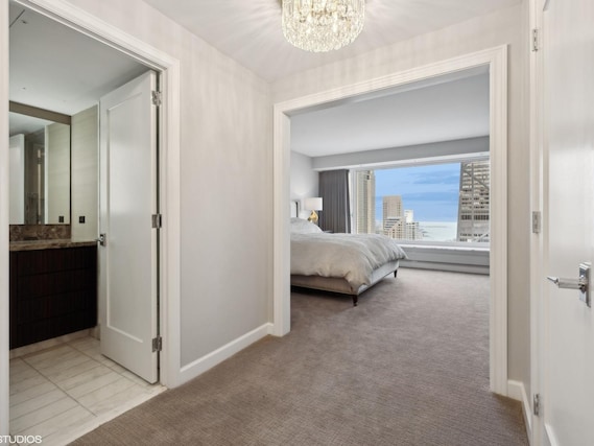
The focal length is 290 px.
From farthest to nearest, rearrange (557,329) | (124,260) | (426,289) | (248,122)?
(426,289) → (248,122) → (124,260) → (557,329)

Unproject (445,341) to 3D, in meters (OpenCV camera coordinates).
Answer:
(1.33, 1.06, 2.61)

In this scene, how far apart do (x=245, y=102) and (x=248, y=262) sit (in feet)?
4.56

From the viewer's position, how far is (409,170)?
6895mm

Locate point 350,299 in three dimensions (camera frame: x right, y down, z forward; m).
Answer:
(0.71, 1.02, 3.85)

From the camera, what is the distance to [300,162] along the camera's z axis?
6835 millimetres

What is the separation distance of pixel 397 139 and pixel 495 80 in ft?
13.0

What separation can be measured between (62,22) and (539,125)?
7.56 ft

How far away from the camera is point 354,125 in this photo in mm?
4846

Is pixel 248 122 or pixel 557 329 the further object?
pixel 248 122

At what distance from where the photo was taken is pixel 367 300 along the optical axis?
12.6 ft

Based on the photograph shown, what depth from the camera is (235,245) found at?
239 centimetres

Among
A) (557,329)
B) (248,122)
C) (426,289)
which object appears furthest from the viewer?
(426,289)

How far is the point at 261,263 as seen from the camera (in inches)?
106

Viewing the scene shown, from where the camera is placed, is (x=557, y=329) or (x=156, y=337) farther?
(x=156, y=337)

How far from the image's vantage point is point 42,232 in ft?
9.66

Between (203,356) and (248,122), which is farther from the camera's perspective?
(248,122)

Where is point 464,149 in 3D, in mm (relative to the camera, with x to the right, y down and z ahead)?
(3206, -1404, 5584)

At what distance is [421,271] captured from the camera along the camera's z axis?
5.90 meters

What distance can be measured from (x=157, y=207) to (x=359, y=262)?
248cm

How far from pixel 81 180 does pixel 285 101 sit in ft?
7.48

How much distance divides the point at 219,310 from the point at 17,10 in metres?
2.24

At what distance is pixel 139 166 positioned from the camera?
199cm
